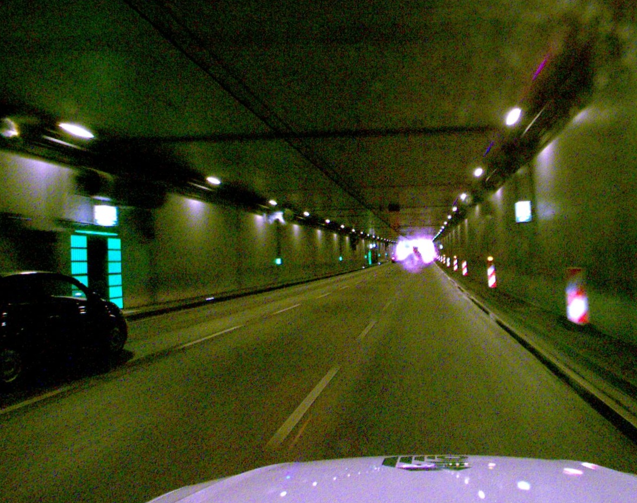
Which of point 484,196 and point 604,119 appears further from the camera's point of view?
point 484,196

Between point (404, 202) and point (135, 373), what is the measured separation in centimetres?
2776

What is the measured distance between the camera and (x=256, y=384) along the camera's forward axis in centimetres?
695

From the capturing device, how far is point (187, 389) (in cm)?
679

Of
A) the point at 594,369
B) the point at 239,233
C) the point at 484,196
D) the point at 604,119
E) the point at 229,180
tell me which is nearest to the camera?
the point at 594,369

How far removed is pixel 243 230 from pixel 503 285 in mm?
13976

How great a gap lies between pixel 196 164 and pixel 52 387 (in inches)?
531

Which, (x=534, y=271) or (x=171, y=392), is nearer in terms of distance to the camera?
(x=171, y=392)

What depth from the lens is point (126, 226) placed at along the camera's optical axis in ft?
59.0

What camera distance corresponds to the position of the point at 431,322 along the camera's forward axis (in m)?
12.7

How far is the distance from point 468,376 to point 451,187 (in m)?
21.3

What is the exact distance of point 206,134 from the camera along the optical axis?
15547 mm

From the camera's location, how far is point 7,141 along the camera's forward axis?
13464mm

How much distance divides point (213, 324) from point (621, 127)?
33.8ft

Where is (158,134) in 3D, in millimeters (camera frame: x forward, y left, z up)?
(15431, 4163, 3143)

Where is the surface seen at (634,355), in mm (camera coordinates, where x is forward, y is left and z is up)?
(6534, -4326, -1406)

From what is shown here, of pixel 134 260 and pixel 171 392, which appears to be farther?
pixel 134 260

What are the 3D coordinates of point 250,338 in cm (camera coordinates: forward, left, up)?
(1109, 127, -175)

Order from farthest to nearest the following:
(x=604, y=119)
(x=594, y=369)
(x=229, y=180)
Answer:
(x=229, y=180) → (x=604, y=119) → (x=594, y=369)

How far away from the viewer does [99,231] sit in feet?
54.7

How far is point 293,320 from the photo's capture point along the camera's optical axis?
14.2 m

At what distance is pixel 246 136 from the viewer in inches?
616

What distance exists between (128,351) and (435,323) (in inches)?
258
